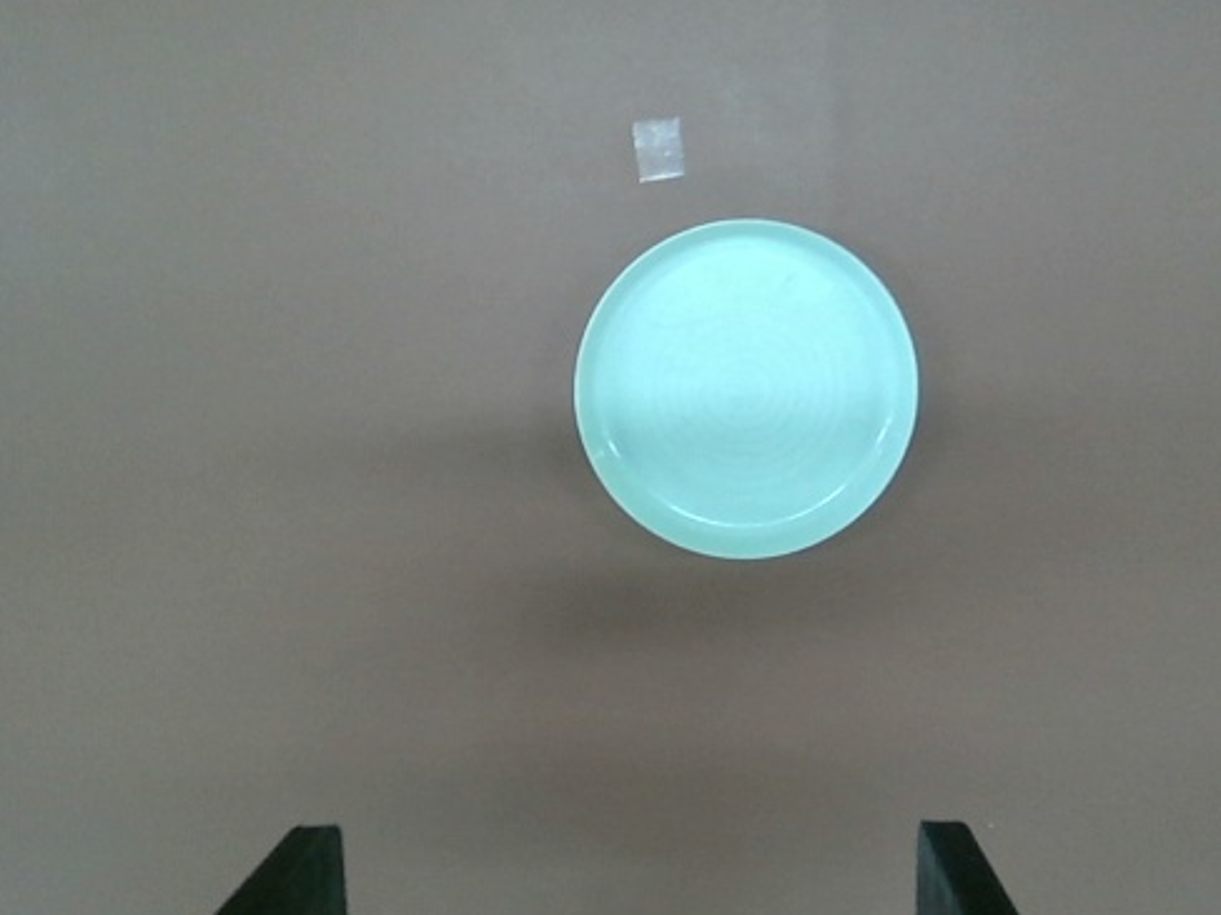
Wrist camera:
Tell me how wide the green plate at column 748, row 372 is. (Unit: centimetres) ~18.4 cm.
